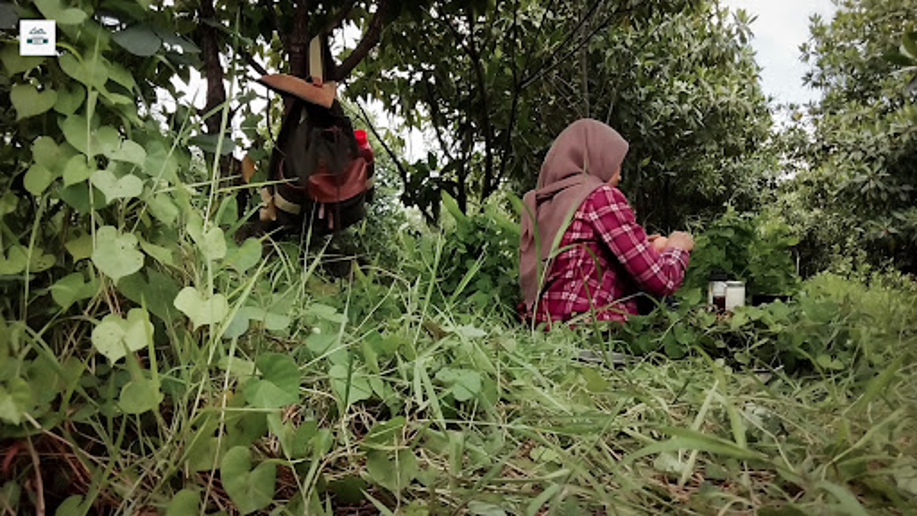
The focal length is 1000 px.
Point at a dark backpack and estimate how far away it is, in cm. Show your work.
Position in the image: (316, 165)
Opposite edges: (301, 79), (325, 233)
Span in pixels = √((325 - 301)² + (233 - 79)²) = 156 px
Physical span ≈ 52.0 cm
Depth = focal length × physical span / span in pixels = 1000 × 52.0 / 156 = 333.3 cm
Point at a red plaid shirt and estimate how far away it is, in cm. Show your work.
Position in the image: (608, 264)
Opposite edges: (527, 318), (645, 237)
Span in pixels = √((645 - 527)² + (318 - 237)²) = 143 px
Physical span ≈ 53.9 cm
Depth = focal length × physical span / span in pixels = 1000 × 53.9 / 143 = 376.9 cm
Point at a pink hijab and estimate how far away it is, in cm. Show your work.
Position in the image: (565, 190)
Opposite edges: (523, 300), (600, 122)
Span in pixels = √((600 - 523)² + (300 - 122)²) = 194 px
Physical span ≈ 76.8 cm
Depth = focal length × physical span / span in pixels = 1000 × 76.8 / 194 = 395.9 cm
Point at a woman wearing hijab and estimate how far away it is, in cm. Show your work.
Position in the image: (590, 235)
Opposite edges: (572, 124), (606, 319)
Span in pixels = √((606 - 572)² + (319 - 124)²) = 198 px
Physical span ≈ 75.8 cm
Depth = focal length × physical span / span in pixels = 1000 × 75.8 / 198 = 382.8 cm
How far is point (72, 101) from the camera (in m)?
2.00
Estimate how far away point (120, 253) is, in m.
1.95
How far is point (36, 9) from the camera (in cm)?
199.6
